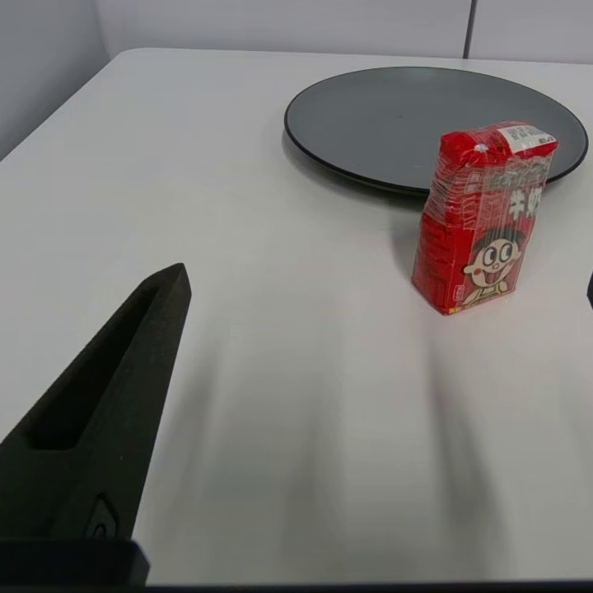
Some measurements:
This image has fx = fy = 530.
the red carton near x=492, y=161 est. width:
5 cm
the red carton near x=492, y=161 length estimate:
9 cm
